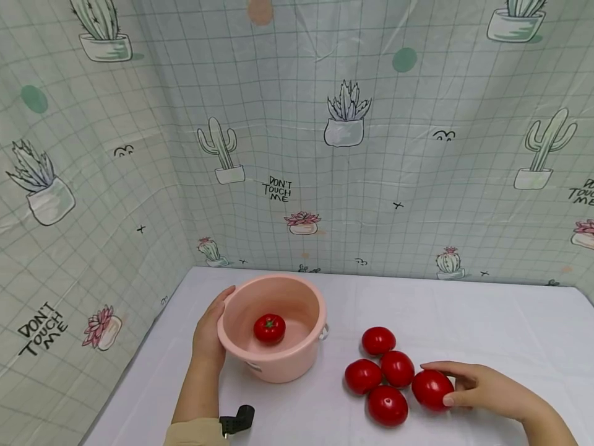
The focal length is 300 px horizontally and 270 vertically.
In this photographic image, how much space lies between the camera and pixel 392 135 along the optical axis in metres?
0.544

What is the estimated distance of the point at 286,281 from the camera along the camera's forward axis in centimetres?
63.0

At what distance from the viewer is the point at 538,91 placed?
0.470 metres

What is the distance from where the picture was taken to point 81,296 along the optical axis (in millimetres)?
470

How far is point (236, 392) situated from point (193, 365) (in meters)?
0.140

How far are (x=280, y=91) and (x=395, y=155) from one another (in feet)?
0.808

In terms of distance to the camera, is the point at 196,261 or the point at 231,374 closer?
the point at 231,374

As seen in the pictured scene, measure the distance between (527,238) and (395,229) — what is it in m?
0.293

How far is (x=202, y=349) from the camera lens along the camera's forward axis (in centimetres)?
49.5

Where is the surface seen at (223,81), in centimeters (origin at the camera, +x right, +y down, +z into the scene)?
(-12.3, -26.2, 51.2)

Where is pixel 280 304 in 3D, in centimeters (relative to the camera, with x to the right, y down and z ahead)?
(-3.6, 19.8, 66.1)

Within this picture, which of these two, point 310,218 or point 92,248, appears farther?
point 310,218

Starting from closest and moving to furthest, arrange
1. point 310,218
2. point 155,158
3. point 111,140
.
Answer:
point 111,140 < point 155,158 < point 310,218

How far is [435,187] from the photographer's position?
59.6 cm

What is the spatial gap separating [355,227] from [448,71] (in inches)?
14.58

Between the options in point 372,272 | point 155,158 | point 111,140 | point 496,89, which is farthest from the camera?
point 372,272

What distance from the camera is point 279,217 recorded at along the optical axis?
68.7cm

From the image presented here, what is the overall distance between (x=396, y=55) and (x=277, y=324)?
1.914ft

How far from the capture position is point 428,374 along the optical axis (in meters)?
0.505

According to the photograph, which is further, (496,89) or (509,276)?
(509,276)

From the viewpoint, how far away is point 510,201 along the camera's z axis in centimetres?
59.8

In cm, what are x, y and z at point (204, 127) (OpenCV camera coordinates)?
(-17.1, -19.6, 56.7)

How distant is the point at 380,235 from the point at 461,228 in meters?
0.179
